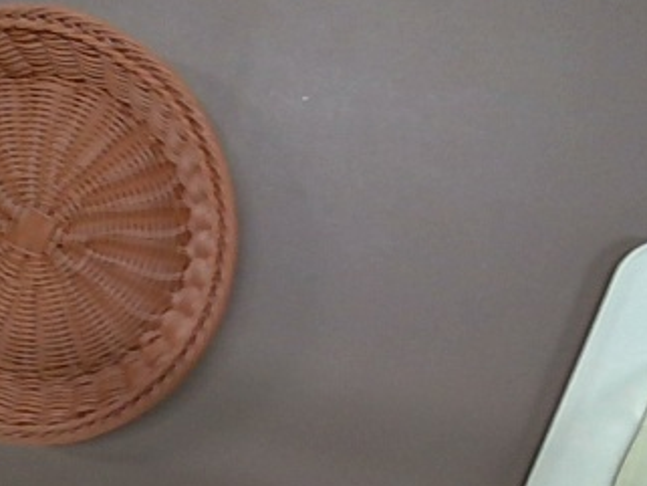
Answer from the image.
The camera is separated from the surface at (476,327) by 58 centimetres.
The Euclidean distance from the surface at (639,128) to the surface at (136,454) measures 42 centimetres.
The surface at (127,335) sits 55 centimetres from the camera.
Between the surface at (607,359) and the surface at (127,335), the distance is 34 centimetres.
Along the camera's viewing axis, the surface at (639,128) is 58 centimetres out.
